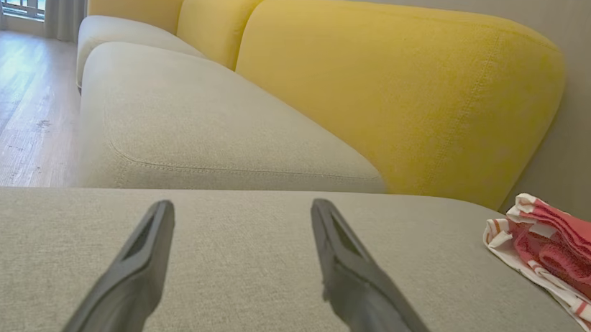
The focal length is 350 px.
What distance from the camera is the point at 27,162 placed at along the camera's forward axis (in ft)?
3.132

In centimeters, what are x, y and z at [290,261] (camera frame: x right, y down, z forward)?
(-0.4, 7.4, 27.2)

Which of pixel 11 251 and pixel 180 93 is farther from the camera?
pixel 180 93

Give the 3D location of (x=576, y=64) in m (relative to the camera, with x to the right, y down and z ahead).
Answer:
(0.581, -0.211, 0.816)

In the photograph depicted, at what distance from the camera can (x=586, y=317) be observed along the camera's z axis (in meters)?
0.329

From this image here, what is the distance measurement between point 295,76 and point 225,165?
0.694m

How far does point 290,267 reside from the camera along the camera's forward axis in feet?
0.874

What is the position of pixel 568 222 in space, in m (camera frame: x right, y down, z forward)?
(0.256, 0.054, 0.364)

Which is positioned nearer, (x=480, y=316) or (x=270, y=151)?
(x=480, y=316)

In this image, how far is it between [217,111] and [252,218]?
1.345 feet

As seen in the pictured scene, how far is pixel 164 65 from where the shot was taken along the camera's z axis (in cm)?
99.1

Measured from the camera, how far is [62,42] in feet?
9.031

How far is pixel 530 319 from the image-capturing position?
30.9 cm

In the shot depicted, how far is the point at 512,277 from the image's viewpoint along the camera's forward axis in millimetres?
376

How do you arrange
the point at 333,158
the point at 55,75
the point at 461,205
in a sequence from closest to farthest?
1. the point at 461,205
2. the point at 333,158
3. the point at 55,75

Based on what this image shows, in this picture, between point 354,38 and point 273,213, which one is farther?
point 354,38

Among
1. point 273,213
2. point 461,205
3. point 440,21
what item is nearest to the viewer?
point 273,213

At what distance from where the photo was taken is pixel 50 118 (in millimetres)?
1299

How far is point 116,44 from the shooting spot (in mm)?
1210

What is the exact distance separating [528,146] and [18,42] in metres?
3.109

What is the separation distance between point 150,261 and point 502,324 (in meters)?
0.302

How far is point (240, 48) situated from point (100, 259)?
4.845 feet
